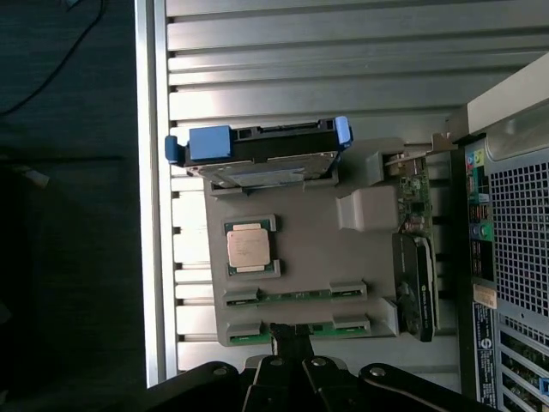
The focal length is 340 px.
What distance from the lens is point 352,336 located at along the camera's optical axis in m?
0.357

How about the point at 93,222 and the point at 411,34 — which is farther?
the point at 93,222

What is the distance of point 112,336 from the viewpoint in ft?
4.072

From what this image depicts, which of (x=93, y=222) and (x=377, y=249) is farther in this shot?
(x=93, y=222)

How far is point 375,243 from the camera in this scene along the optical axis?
35.5 centimetres

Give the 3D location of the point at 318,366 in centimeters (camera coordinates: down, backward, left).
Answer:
(4.9, -10.6, -1.4)

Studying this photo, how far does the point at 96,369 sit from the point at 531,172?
1.448 metres

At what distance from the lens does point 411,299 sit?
0.975ft

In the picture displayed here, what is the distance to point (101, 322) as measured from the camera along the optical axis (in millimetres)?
1247

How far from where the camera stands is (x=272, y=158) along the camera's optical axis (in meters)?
0.218

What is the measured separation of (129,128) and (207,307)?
1106 millimetres

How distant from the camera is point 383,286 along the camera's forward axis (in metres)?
0.353

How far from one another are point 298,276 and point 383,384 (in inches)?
10.49

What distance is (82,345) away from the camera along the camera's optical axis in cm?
125.0

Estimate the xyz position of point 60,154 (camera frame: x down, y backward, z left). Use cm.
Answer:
(-21.6, -129.4, 82.5)

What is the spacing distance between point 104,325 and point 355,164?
1237mm

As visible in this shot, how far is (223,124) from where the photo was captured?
0.377 meters

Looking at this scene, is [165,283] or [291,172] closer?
[291,172]

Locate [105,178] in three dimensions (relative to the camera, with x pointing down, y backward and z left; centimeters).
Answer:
(-11.7, -127.4, 63.6)

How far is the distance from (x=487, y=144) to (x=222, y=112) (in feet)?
0.877

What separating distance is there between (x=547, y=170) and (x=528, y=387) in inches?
7.49

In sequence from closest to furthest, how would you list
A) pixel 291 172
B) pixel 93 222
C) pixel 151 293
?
1. pixel 291 172
2. pixel 151 293
3. pixel 93 222

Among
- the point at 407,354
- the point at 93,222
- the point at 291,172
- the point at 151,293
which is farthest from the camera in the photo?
the point at 93,222
